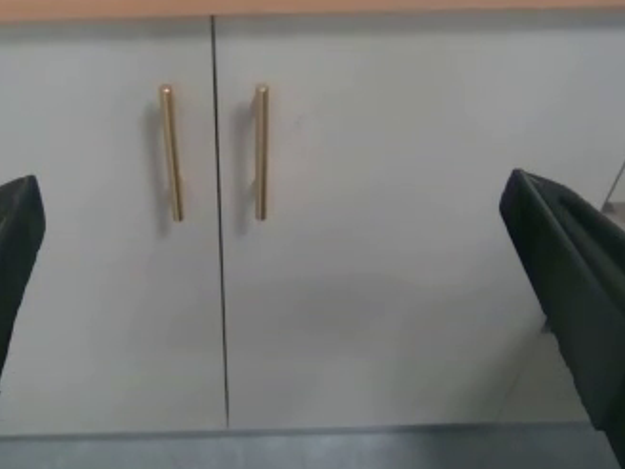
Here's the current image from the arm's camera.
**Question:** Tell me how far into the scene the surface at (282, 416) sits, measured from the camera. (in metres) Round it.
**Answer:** ~0.94 metres

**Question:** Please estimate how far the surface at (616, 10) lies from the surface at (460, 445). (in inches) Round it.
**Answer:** ~30 inches

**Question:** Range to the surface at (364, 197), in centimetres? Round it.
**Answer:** ~64 centimetres

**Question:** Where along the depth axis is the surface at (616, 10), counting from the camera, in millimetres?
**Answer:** ~531 millimetres

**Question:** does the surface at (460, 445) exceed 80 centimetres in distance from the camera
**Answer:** Yes

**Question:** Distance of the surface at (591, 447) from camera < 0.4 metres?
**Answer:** No

